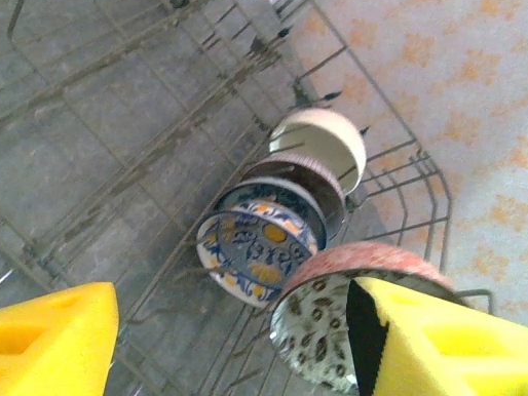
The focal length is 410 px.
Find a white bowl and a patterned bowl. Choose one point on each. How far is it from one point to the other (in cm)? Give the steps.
White bowl: at (318, 133), depth ≈ 45.1 cm
Patterned bowl: at (279, 191), depth ≈ 37.2 cm
Difference across the image ≈ 7.8 cm
Depth difference = 45.1 − 37.2 = 7.9 cm
Straight-line distance = √(difference across the image² + depth difference²) = √(7.8² + 7.9²) = 11.1 cm
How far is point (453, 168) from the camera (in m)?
0.642
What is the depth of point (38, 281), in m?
0.325
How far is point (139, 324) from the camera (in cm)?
36.4
